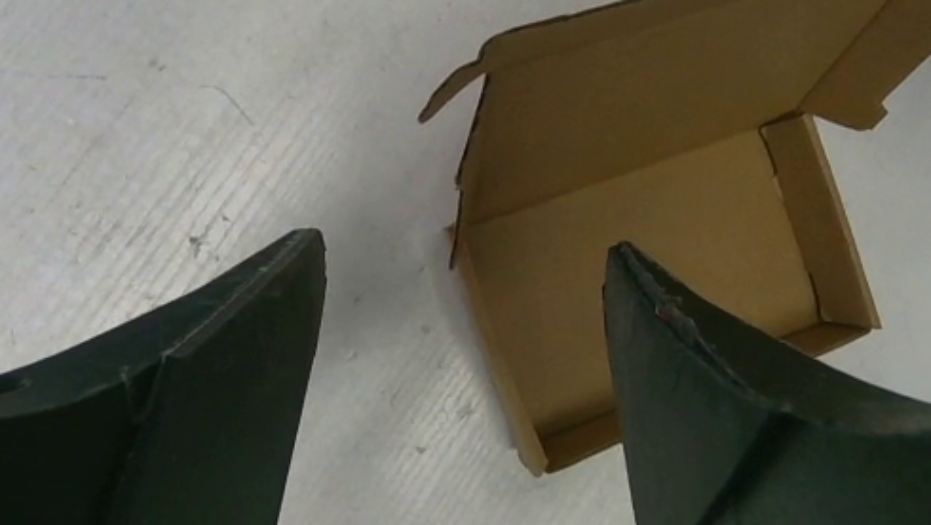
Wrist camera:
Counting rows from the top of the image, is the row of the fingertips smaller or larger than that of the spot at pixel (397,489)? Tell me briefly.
The row number is smaller for the fingertips.
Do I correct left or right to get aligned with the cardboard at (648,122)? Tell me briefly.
The cardboard? right.
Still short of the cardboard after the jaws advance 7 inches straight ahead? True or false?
false
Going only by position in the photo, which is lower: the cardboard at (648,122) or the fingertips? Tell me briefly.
In the photo, the fingertips appear lower than the cardboard at (648,122).
